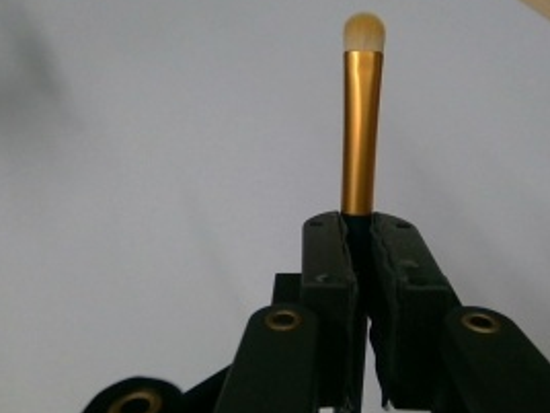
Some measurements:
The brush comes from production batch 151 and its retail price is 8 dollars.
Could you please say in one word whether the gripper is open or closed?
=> Closed
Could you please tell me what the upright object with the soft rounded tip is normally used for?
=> Applying makeup
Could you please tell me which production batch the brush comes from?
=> The brush comes from production batch 151.
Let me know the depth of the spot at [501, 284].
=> 0.194 metres
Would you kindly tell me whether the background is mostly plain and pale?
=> Yes, it is.
